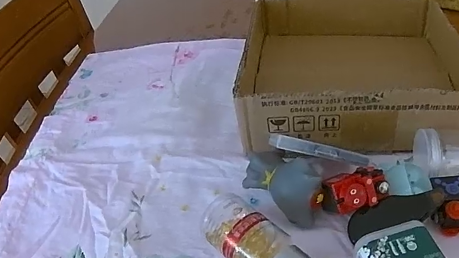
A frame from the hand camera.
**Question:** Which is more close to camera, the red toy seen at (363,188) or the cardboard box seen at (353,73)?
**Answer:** The red toy

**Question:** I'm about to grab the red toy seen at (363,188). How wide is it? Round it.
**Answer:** 3cm

